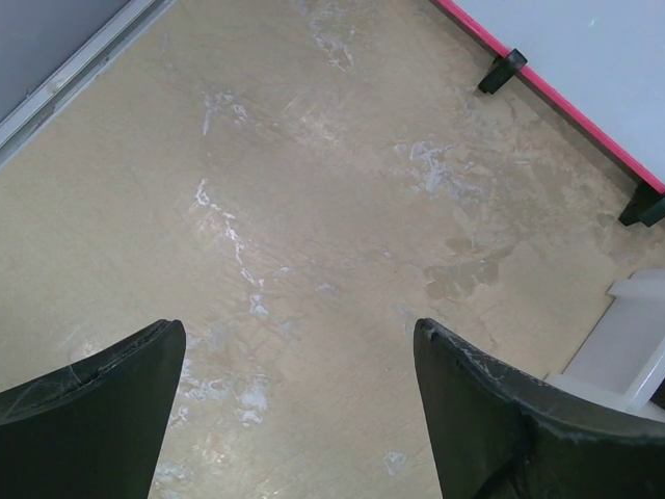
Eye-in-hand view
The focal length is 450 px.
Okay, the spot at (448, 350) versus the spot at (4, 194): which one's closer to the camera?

spot at (448, 350)

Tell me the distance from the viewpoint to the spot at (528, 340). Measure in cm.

33.7

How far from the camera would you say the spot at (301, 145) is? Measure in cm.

32.2

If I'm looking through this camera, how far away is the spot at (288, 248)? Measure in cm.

31.6

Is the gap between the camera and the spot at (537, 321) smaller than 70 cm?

yes

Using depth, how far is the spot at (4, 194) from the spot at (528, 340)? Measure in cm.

38.4

